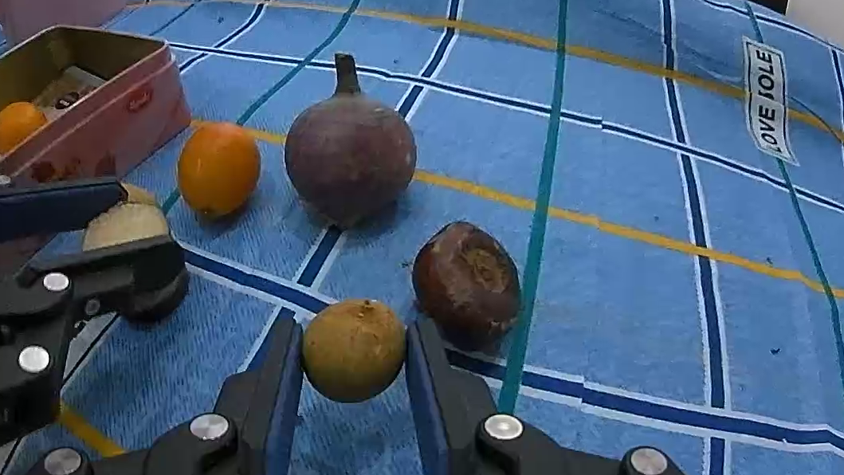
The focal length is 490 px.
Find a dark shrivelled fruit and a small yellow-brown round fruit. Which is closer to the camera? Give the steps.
Dark shrivelled fruit: at (351, 149), depth ≈ 17.2 cm
Small yellow-brown round fruit: at (355, 343), depth ≈ 10.8 cm
Compare the depths: 10.8 < 17.2
Closer to the camera: small yellow-brown round fruit
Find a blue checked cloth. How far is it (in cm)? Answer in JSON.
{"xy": [723, 307], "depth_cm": 14.6}
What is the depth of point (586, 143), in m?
0.225
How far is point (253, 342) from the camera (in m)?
0.156
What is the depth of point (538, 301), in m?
0.161
